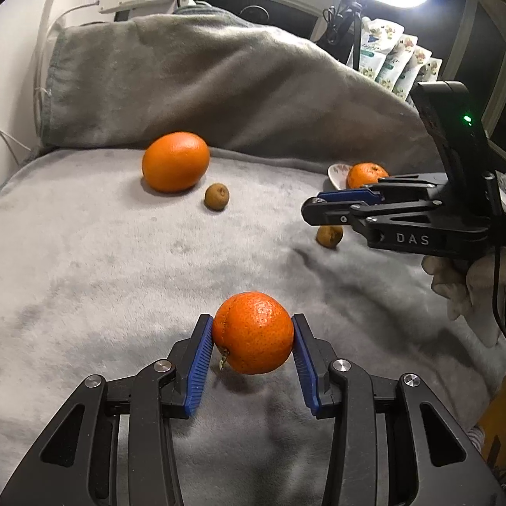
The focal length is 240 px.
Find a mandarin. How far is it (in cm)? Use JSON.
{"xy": [253, 333], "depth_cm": 9.5}
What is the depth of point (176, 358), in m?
0.082
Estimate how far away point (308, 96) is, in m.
0.278
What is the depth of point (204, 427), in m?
0.103
